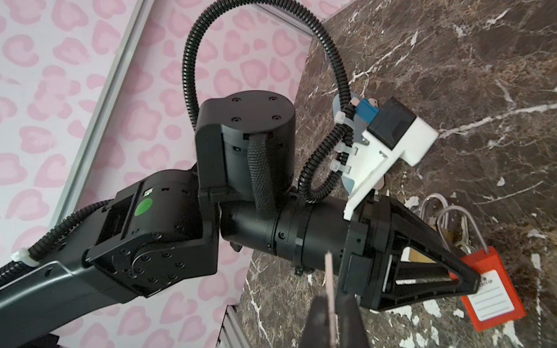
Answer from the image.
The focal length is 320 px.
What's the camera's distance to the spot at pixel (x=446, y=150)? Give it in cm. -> 33.6
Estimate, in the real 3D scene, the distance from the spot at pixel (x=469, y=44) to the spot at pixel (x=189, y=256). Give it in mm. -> 357
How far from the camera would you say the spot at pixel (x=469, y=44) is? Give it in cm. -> 33.2
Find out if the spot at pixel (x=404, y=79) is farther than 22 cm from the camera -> Yep.
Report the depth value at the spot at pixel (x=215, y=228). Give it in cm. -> 25.2
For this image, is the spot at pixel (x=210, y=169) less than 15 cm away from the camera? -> Nope.
